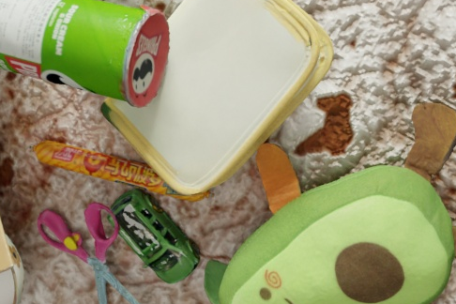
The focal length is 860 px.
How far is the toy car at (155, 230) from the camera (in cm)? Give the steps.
Endpoints: (117, 198), (189, 274)
Actual size ≈ 9.0 cm
Apparent size = √((189 - 117)² + (274 - 198)²) = 105 px
Distance = focal length · actual size / apparent size = 860 · 9.0 / 105 = 73.7 cm
